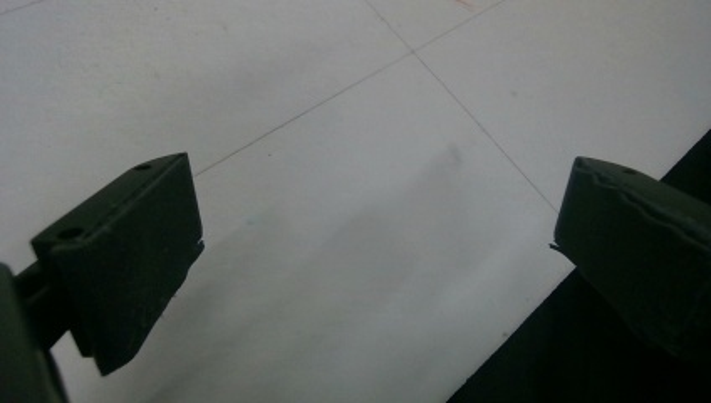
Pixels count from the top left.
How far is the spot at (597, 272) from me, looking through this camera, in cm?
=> 7.5
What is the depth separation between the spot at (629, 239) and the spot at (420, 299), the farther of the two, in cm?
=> 5.8
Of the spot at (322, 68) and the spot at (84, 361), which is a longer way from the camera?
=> spot at (322, 68)
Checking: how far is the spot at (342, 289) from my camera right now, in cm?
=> 12.1
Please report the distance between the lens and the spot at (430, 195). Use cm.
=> 13.7
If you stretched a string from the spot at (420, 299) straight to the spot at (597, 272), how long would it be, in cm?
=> 6.0
